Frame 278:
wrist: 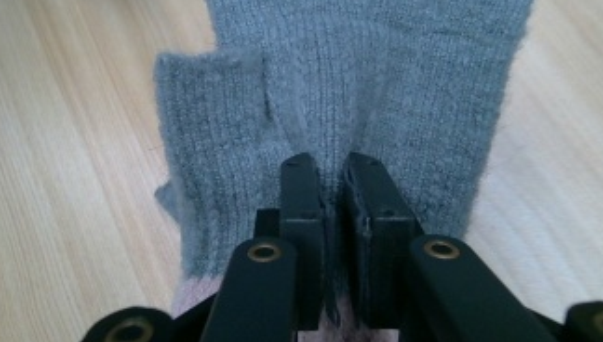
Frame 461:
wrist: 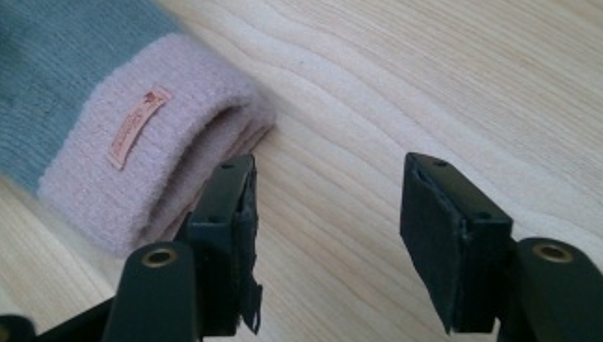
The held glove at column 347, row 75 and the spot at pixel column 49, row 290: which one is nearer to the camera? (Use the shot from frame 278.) the held glove at column 347, row 75
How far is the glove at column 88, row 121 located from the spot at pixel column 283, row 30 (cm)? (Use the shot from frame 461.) About 9.7 cm.
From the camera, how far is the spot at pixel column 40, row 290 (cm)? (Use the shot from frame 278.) I'd estimate 19.5 cm.
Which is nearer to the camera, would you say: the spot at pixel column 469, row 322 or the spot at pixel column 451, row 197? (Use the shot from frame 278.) Closer: the spot at pixel column 469, row 322
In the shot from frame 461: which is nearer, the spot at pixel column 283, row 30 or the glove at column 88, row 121 That would be the glove at column 88, row 121.
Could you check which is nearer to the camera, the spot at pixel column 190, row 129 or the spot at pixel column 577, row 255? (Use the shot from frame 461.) It looks like the spot at pixel column 577, row 255 is nearer.
